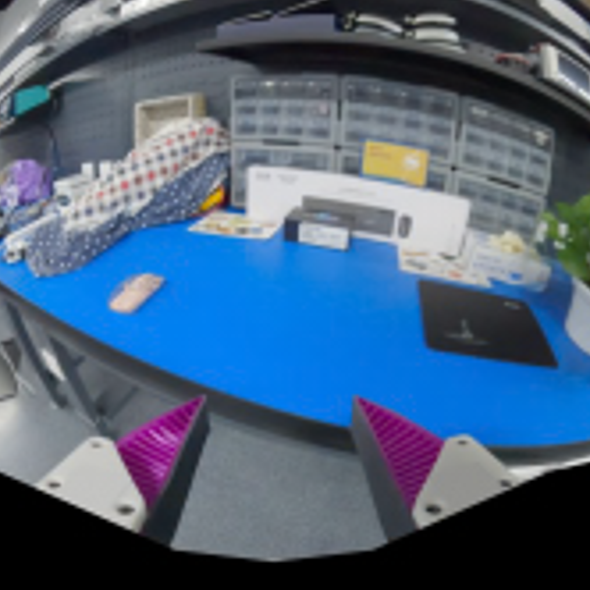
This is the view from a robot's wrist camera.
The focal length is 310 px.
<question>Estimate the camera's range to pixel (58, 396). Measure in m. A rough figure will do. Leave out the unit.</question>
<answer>1.00</answer>
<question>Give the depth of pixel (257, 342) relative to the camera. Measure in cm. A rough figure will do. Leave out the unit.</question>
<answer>39</answer>
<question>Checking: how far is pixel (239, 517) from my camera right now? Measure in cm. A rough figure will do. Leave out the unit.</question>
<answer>79</answer>
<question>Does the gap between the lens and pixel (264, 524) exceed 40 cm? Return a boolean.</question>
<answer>True</answer>
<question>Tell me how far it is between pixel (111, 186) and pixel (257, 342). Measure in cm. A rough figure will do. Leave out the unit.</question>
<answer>57</answer>
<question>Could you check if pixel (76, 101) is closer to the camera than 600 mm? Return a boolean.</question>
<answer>False</answer>
